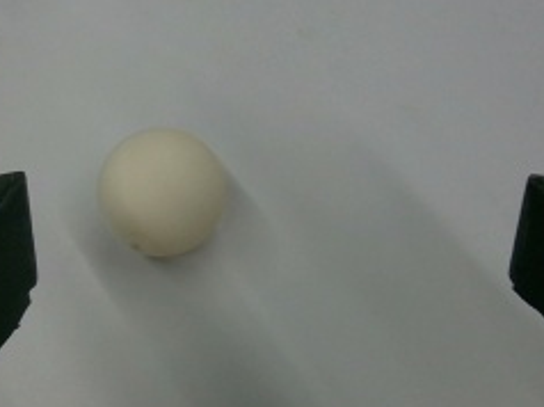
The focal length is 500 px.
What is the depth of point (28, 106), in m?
0.191
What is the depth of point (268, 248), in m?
0.170
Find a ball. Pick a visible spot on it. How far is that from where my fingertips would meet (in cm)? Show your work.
Where the fingertips would meet: pixel (268, 197), depth ≈ 11.2 cm
Ball: pixel (161, 190), depth ≈ 13.9 cm
Forward = object depth − fingertip depth = 13.9 − 11.2 = 2.7 cm
Right of the fingertips ≈ -2.8 cm
Down from the fingertips ≈ 0.0 cm
Distance = √(forward² + right² + down²) = √(2.7² + (-2.8)² + 0.0²) = 3.9 cm
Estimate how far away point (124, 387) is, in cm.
14.5
